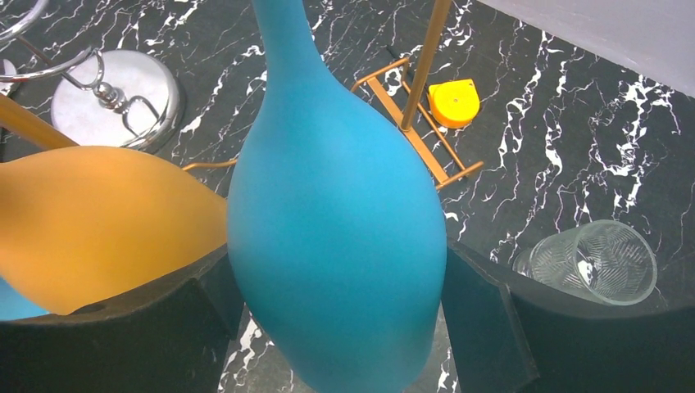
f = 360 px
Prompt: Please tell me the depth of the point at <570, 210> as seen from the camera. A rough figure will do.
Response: 16 in.

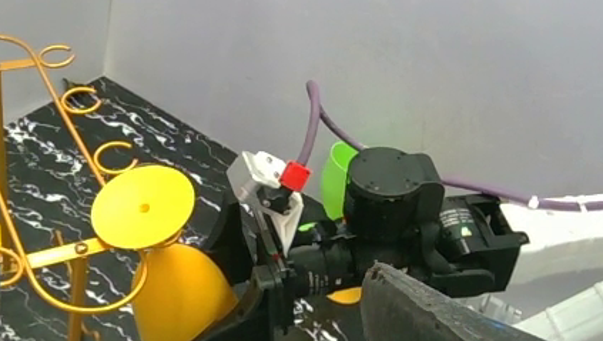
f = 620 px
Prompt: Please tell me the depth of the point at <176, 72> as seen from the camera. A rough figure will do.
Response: 42 in.

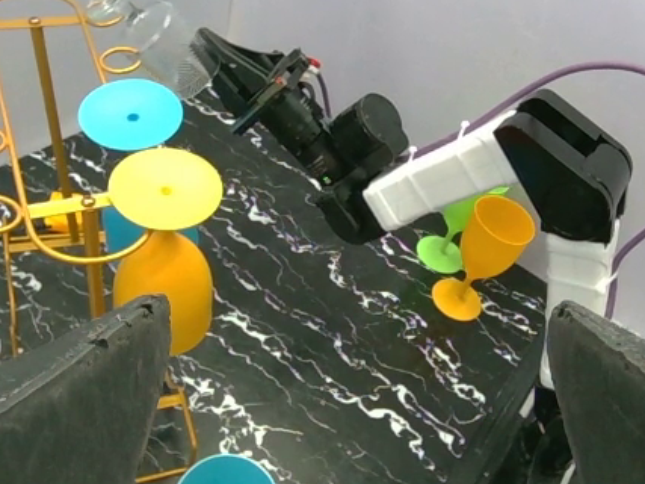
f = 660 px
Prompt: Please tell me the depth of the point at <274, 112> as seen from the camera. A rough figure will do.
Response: 27 in.

